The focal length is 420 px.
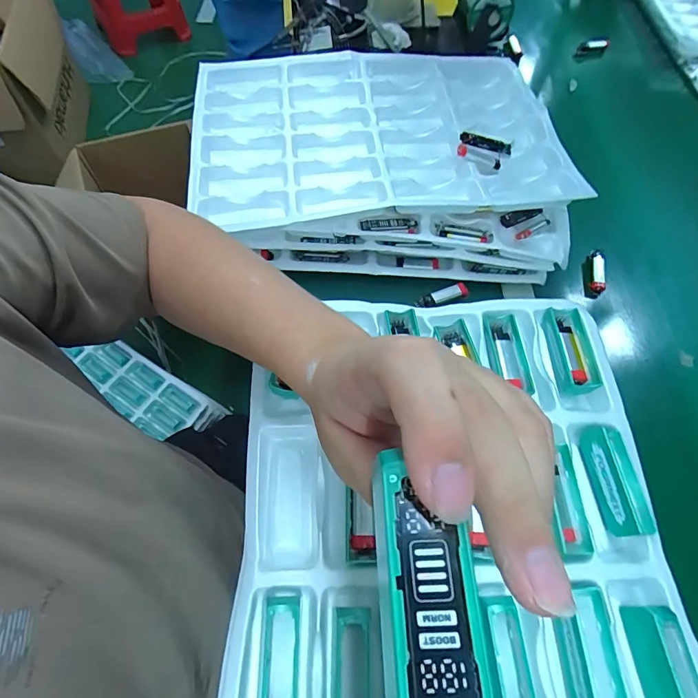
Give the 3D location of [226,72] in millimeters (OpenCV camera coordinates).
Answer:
(-176, -395, 594)

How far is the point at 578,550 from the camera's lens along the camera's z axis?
0.976 ft

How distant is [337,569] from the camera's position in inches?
11.40

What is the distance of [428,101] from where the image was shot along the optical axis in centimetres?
58.4

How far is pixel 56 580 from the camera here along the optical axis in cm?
20.0

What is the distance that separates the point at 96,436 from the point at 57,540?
2.44 inches

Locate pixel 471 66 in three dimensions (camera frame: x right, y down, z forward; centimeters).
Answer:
(18.4, -42.4, 62.3)

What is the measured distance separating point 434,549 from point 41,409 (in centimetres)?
21.5

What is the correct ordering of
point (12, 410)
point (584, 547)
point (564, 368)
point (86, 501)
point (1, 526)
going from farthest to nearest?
point (564, 368) > point (584, 547) > point (86, 501) > point (12, 410) > point (1, 526)

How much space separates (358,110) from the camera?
0.556 m

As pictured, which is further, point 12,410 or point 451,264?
point 451,264

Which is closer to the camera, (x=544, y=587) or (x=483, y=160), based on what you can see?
(x=544, y=587)

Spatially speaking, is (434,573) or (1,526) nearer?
(434,573)

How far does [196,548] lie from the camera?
0.322 meters

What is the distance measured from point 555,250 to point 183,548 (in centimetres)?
51.5

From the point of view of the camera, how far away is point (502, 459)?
11.4 cm

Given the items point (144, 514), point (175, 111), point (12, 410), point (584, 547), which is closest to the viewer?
point (12, 410)

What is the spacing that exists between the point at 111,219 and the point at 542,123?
1.787ft

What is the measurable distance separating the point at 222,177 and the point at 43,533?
1.437 feet

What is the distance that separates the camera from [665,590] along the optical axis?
0.294 metres

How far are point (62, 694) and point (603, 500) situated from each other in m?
0.350

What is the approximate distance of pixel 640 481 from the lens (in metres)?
0.323

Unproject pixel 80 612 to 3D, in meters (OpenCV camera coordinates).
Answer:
(-0.137, 0.135, 0.213)
